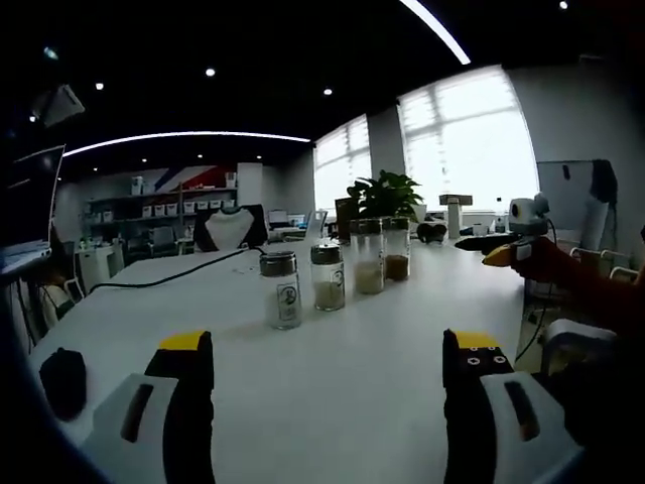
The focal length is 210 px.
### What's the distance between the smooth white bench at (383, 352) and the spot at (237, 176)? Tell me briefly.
~539.9 cm

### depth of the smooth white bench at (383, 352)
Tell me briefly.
Maybe 17.6 cm.

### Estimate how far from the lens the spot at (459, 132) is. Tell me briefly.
Approximately 189.8 cm.

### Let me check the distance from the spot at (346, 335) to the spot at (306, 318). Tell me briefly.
Around 6.7 cm.

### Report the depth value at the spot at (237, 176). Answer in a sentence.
It's about 474.7 cm away.

